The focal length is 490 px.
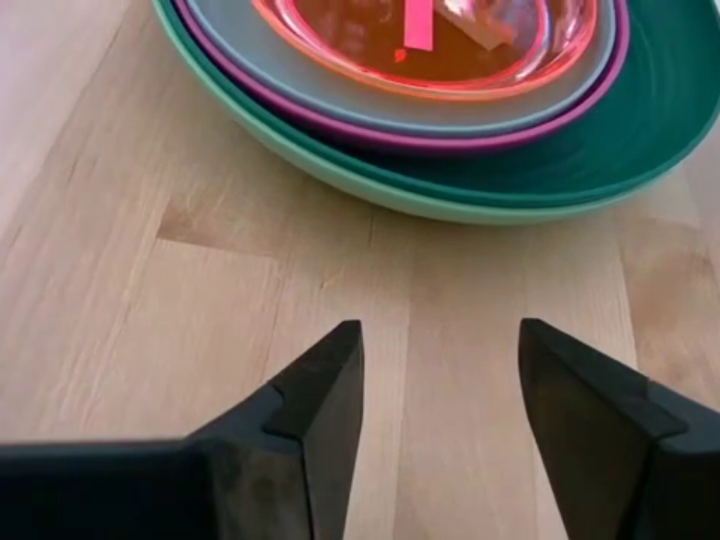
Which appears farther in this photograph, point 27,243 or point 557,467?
point 27,243

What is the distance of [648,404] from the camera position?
6.5cm

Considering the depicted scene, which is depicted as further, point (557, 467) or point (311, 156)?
point (311, 156)

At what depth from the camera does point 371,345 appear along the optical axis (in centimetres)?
17.0

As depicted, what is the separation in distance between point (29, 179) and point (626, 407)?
0.20 m

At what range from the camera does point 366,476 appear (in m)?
0.15

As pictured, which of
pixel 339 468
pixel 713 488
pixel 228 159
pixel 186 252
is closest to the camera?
pixel 713 488

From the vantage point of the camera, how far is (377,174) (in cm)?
15.2

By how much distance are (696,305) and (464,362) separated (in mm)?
111

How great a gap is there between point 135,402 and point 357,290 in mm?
80

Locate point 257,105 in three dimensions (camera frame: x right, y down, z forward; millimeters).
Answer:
(-33, -54, 161)

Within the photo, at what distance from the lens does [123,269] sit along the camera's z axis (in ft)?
0.56

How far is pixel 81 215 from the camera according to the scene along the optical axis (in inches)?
6.93

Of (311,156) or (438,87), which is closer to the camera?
(311,156)

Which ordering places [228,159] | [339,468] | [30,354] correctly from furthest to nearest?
[228,159] → [30,354] → [339,468]

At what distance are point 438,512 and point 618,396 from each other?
0.10 m

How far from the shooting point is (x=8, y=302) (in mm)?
158

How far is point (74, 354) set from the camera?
0.15m

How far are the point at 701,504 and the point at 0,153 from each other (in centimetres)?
22.1

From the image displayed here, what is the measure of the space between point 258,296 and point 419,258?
6.2 centimetres

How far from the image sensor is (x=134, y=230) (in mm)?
177

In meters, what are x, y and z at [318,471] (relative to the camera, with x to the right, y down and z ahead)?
(-0.006, 0.028, 0.068)

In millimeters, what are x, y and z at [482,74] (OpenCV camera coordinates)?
(49, -78, 190)
